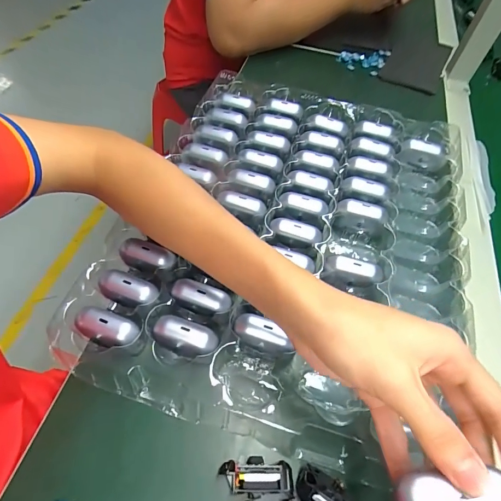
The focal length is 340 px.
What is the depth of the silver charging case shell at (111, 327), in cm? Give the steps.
Opposite edges: (76, 315), (135, 340)
Physical size ~ 5.5 cm
Size in the image = sqrt((135 - 76)**2 + (340 - 315)**2) = 64 px
Depth = focal length * physical size / size in the image = 340 * 5.5 / 64 = 29.2 cm
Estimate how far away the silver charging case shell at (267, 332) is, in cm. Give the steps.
Opposite edges: (234, 321), (294, 351)
Physical size ~ 6.0 cm
Size in the image = sqrt((294 - 234)**2 + (351 - 321)**2) = 67 px
Depth = focal length * physical size / size in the image = 340 * 6.0 / 67 = 30.4 cm
